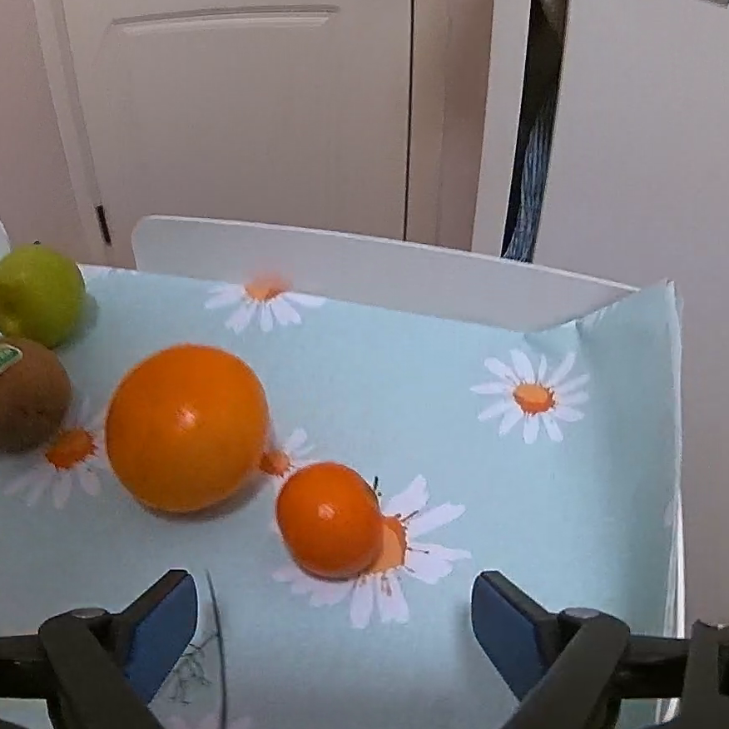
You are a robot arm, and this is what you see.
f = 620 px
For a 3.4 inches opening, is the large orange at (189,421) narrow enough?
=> yes
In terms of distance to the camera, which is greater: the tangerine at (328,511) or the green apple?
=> the green apple
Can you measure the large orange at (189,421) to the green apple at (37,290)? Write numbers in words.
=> five inches
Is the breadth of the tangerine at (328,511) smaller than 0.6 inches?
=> no
